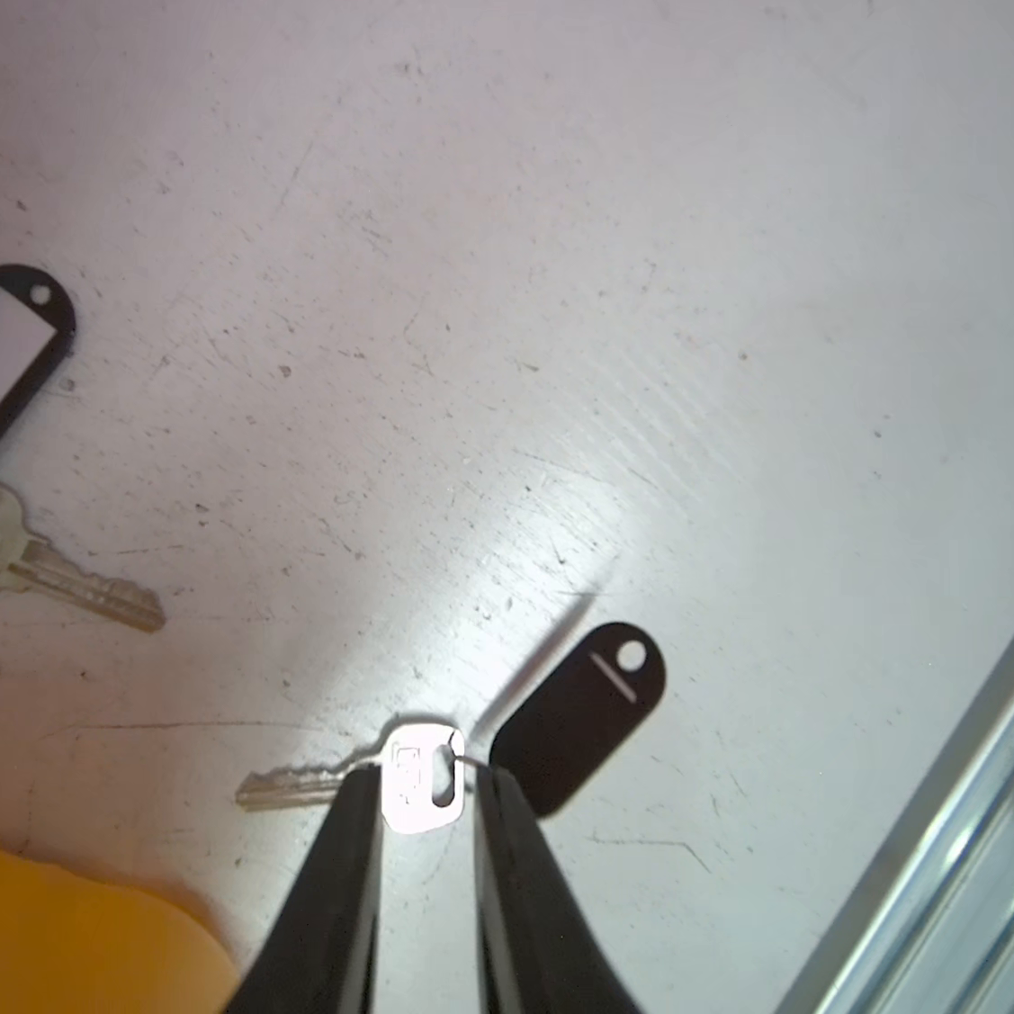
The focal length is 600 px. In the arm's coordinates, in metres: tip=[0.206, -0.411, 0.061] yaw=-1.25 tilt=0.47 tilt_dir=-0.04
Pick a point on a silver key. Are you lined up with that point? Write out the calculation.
Silver key: pixel (422, 776)
Going straight down, the gripper lands at: (388, 686)
Error right in the image ≈ 0.009 m
Error up in the image ≈ -0.022 m
Image right, in the arm's axes = (cos(yaw), sin(yaw)) = (cos(-1.25), sin(-1.25)) = (0.315, -0.949)
Image up, in the arm's axes = (-sin(yaw), cos(yaw)) = (0.949, 0.315)
Move = error right · image right + error up · image up = 0.009 · (0.315, -0.949) + (-0.022) · (0.949, 0.315) = (-0.018, -0.015) m
Target = tip + move = (0.206, -0.411) + (-0.018, -0.015) = (0.188, -0.426) m
Distance to move = √((-0.018)² + (-0.015)²) = 0.023 m
Lined up (within 0.02 m)? 0.023 ≥ 0.02, so no
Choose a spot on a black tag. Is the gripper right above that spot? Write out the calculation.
Black tag: pixel (580, 715)
Going straight down, the gripper lands at: (388, 686)
Error right in the image ≈ 0.049 m
Error up in the image ≈ -0.011 m
Image right, in the arm's axes = (cos(yaw), sin(yaw)) = (cos(-1.25), sin(-1.25)) = (0.315, -0.949)
Image up, in the arm's axes = (-sin(yaw), cos(yaw)) = (0.949, 0.315)
Move = error right · image right + error up · image up = 0.049 · (0.315, -0.949) + (-0.011) · (0.949, 0.315) = (0.005, -0.050) m
Target = tip + move = (0.206, -0.411) + (0.005, -0.050) = (0.211, -0.461) m
Distance to move = √(0.005² + (-0.050)²) = 0.050 m
Lined up (within 0.02 m)? 0.050 ≥ 0.02, so no
